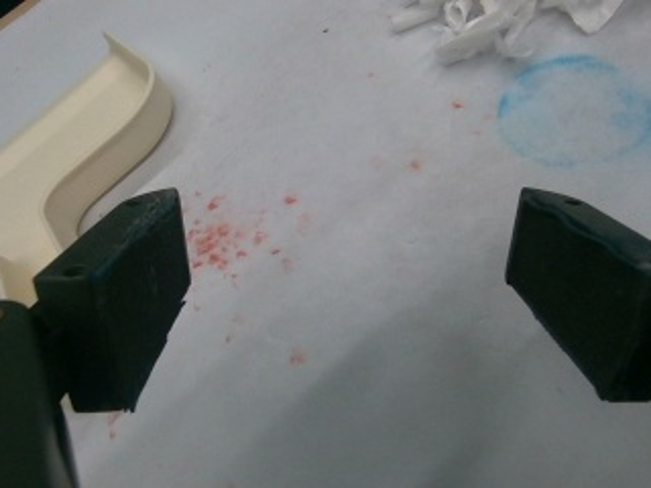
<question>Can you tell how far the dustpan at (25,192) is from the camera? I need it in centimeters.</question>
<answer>The dustpan at (25,192) sits about 21.3 centimeters away.</answer>
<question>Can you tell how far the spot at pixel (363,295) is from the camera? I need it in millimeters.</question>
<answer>Approximately 131 millimeters.</answer>
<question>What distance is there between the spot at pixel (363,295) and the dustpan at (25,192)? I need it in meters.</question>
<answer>My estimate is 0.182 meters.</answer>
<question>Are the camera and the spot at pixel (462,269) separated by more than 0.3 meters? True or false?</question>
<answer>False.</answer>
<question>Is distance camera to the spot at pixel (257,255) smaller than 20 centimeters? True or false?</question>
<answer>True.</answer>
